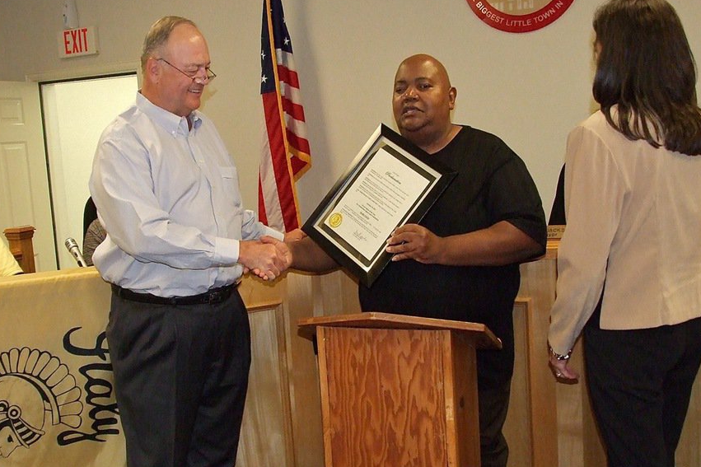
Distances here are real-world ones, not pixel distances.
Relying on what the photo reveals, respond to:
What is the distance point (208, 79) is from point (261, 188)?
2.23 meters

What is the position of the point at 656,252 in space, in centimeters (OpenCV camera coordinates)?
(68, 4, 170)

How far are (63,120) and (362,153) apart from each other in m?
5.33

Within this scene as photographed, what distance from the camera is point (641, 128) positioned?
1.66 meters

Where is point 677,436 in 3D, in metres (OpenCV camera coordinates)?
(0.79, 0.49, 1.86)

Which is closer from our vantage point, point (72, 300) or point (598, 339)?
point (598, 339)

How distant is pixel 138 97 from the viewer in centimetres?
212

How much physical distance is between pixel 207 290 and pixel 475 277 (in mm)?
743

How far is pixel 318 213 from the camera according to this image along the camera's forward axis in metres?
2.19

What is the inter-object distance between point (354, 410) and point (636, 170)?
818 mm

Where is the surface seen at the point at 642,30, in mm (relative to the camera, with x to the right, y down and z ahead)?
(626, -436, 1649)

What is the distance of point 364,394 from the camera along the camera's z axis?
172cm

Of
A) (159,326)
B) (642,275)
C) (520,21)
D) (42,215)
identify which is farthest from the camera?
(42,215)

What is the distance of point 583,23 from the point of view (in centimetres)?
405

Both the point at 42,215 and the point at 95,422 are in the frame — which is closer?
the point at 95,422

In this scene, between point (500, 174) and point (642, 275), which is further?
point (500, 174)

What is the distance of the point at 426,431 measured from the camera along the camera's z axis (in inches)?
65.8

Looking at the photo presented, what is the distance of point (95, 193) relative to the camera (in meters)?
2.02

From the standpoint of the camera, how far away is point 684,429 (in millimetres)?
2048

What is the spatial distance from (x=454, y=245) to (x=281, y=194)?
2.37 meters

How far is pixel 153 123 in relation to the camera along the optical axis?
2.09 meters

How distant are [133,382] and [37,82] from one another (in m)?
4.39

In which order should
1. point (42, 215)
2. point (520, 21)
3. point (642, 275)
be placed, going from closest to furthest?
point (642, 275) → point (520, 21) → point (42, 215)
